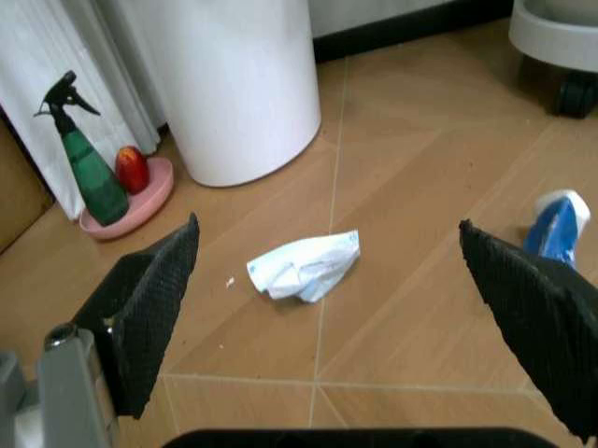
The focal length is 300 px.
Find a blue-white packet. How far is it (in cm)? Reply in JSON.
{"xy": [559, 229], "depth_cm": 32.3}
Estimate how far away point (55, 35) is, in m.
0.628
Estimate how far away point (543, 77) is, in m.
0.608
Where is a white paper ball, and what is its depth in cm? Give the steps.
Pixel: (304, 266)
Edge pixels: (251, 280), (353, 262)
Apparent span = √((353 − 251)² + (280 − 262)²) = 104 px
Actual span ≈ 14.4 cm
Depth = focal length × actual span ÷ apparent span = 300 × 14.4 ÷ 104 = 41.5 cm
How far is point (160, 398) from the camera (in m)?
0.393
